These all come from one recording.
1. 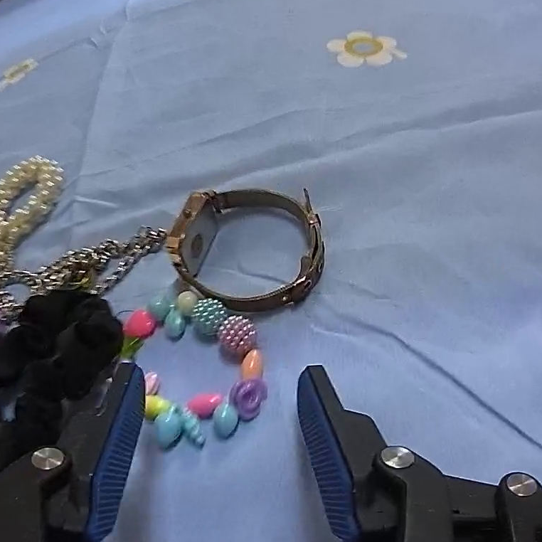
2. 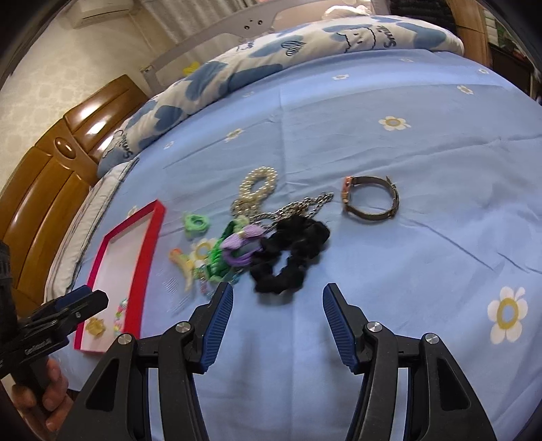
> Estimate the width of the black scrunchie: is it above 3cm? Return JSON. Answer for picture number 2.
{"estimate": true}
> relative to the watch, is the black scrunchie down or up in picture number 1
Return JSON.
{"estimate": "down"}
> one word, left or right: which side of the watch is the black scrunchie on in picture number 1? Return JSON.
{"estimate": "left"}
